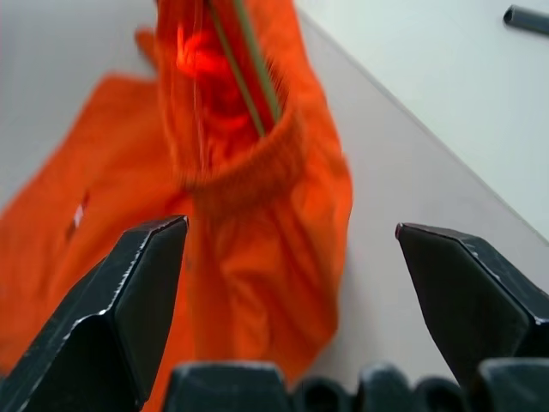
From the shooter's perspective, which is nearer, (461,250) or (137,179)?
(461,250)

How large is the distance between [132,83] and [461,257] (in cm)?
28.9

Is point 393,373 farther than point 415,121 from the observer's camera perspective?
No

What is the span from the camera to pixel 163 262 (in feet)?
0.257

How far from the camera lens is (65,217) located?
0.761 ft

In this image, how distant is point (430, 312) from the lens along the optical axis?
8.6 cm

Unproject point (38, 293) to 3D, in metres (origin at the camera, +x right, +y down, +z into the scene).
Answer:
(-0.148, 0.056, 0.214)

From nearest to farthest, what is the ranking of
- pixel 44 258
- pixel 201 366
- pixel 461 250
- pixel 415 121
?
pixel 201 366
pixel 461 250
pixel 44 258
pixel 415 121

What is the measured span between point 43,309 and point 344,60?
35.1 centimetres

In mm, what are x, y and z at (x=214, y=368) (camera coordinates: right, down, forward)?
(-9, 26, 53)

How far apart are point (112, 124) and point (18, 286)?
13.5cm

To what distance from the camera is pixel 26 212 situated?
0.229m

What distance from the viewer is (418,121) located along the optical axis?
344 millimetres

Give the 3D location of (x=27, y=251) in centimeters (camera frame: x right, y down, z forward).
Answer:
(-16.0, 3.1, 22.1)

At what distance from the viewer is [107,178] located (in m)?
0.251

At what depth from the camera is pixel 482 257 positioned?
0.069 metres

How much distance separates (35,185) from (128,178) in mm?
63

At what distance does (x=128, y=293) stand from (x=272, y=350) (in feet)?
0.350

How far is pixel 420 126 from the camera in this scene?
0.341 meters

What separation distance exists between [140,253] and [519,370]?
6.8 centimetres

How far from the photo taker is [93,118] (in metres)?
0.273

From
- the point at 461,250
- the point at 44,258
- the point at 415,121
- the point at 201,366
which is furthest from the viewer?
the point at 415,121

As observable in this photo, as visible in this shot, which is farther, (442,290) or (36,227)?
(36,227)
